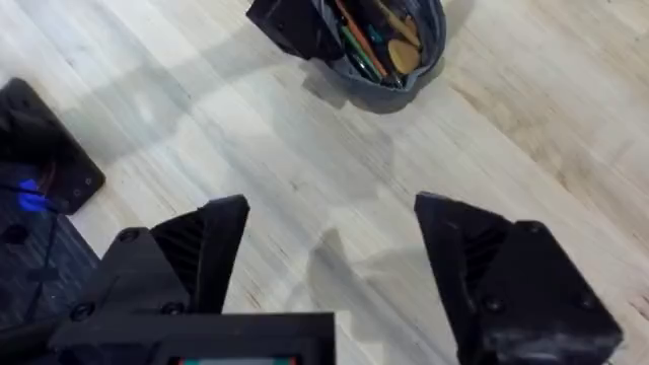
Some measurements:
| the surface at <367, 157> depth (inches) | 17.1 |
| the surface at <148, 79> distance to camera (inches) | 19.1 |
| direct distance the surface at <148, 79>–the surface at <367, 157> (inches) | 12.0 |
